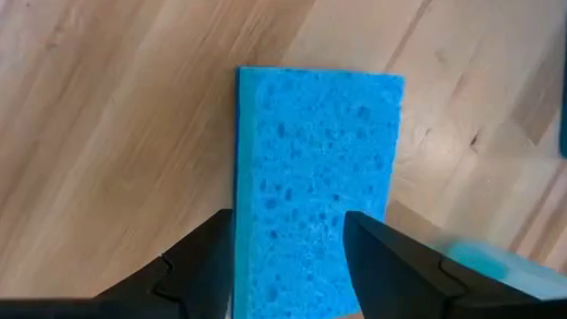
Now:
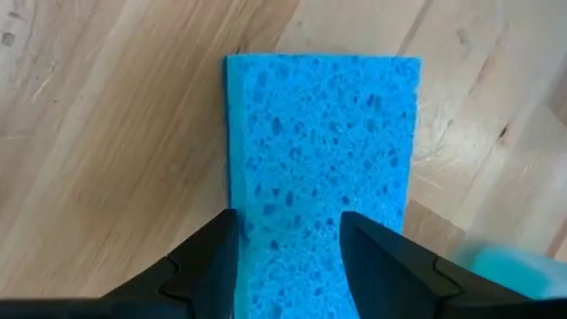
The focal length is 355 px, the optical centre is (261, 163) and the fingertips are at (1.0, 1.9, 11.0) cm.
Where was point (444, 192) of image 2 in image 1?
[421, 193]
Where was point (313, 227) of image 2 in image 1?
[307, 220]
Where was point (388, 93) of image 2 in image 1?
[376, 105]
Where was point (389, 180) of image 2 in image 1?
[374, 181]
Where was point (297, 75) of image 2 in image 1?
[300, 88]
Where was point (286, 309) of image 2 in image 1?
[281, 293]
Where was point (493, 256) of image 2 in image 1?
[464, 250]
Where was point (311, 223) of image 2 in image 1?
[306, 216]
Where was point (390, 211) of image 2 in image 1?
[374, 208]
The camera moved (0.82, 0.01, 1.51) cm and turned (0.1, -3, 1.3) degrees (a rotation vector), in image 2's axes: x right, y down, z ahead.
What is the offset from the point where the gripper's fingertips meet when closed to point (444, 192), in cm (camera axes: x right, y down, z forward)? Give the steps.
Same point in image 1: (421, 193)
Lens distortion: small
Corrected for the turn = (421, 193) rotated by (-0.1, 3, -1.3) degrees = (445, 190)
Disparity in y = 190 - 192 = -2 px, too small to triangulate
Estimated depth ~ 15.7 cm
Right of the camera = (x - centre x) * depth / focal length = (444 - 261) * 15.7 / 355 = 8.1 cm
Down from the camera = (y - centre y) * depth / focal length = (192 - 163) * 15.7 / 355 = 1.3 cm
Offset = (right, down, depth) - fingertips = (8.1, 1.3, 15.7) - (1.0, 1.9, 11.0) = (7.1, -0.6, 4.7) cm
Would closing now pinch that exact spot? no
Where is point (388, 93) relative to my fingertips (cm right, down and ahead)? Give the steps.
Same point in image 1: (376, 105)
Lens distortion: small
Corrected for the turn = (376, 105) rotated by (-0.1, 3, -1.3) degrees = (395, 102)
Disparity in y = 102 - 93 = 9 px, too small to triangulate
Estimated depth ~ 10.8 cm
Right of the camera = (x - centre x) * depth / focal length = (388 - 261) * 10.8 / 355 = 3.9 cm
Down from the camera = (y - centre y) * depth / focal length = (93 - 163) * 10.8 / 355 = -2.1 cm
Offset = (right, down, depth) - fingertips = (3.9, -2.1, 10.8) - (1.0, 1.9, 11.0) = (2.9, -4.0, -0.2) cm
Would closing now pinch that exact spot? no
